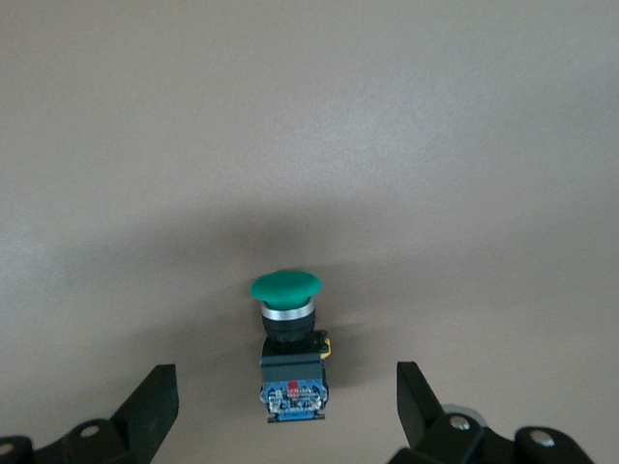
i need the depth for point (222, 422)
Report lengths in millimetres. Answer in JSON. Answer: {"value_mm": 236}
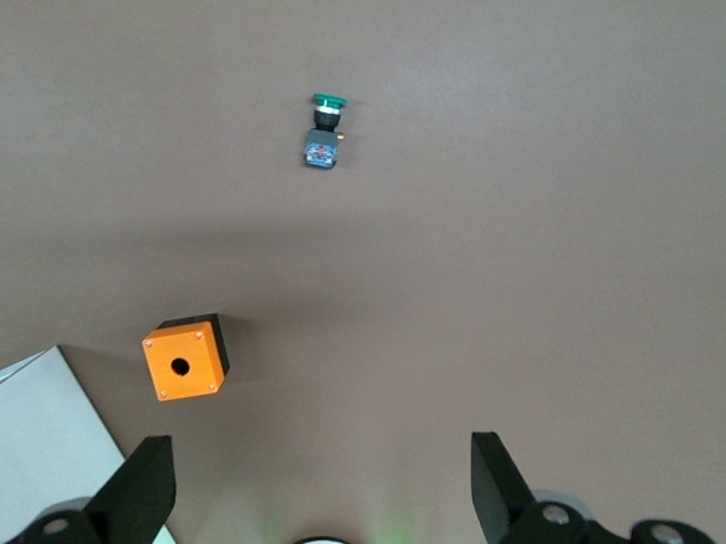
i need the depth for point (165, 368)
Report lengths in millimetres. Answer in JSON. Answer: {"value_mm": 582}
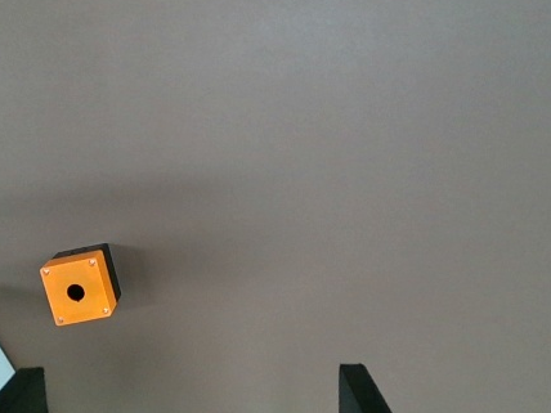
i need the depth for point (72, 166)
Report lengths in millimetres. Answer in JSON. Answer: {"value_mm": 618}
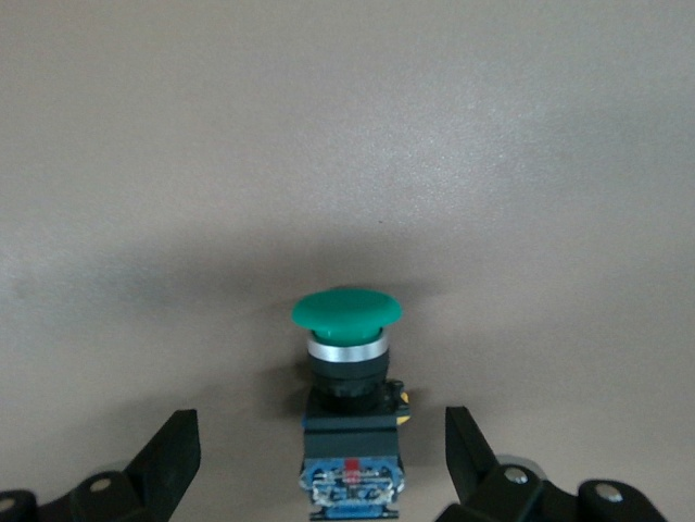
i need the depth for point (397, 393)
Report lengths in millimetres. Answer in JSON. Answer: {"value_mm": 162}
